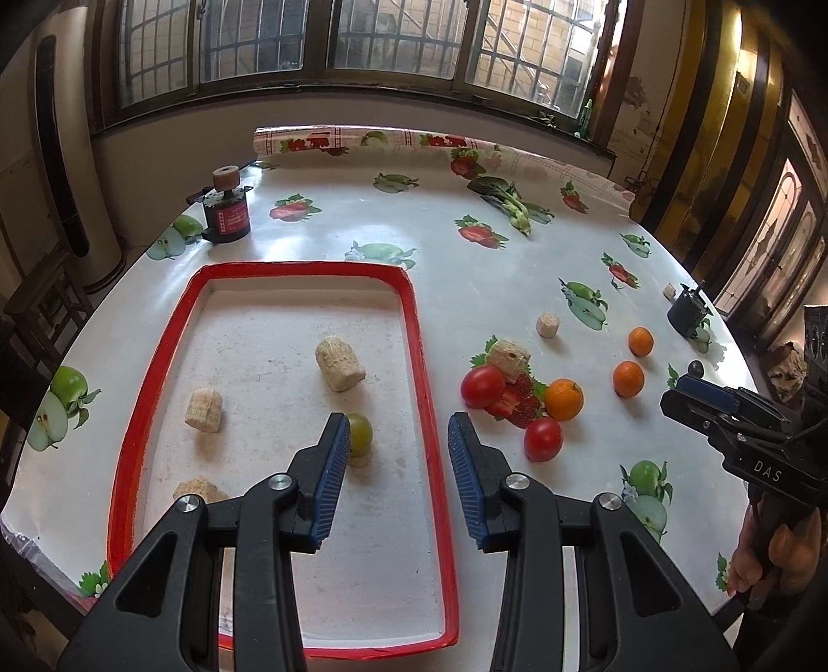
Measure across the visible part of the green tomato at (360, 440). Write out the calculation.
Actual size: about 2.7 cm
Endpoints: (359, 414), (362, 456)
Size in the image = sqrt((362 - 359)^2 + (456 - 414)^2) = 42 px
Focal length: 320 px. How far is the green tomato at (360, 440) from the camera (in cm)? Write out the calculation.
Distance = focal length * actual size / size in the image = 320 * 2.7 / 42 = 20.6 cm
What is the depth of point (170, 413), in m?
0.20
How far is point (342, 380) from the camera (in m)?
0.22
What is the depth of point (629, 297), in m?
0.39
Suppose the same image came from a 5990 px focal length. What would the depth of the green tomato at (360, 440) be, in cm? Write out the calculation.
Distance = focal length * actual size / size in the image = 5990 * 2.7 / 42 = 385.1 cm
